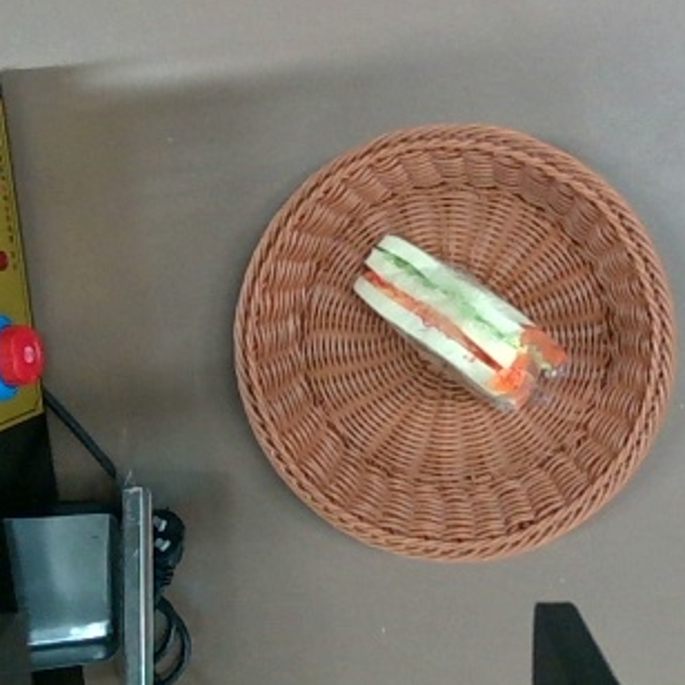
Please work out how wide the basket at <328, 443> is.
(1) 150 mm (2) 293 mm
2
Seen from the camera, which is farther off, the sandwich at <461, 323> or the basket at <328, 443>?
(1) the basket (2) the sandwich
1
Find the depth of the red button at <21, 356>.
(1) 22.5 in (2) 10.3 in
1
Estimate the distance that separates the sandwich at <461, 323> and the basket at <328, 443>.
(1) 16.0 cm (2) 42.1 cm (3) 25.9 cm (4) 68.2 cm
1
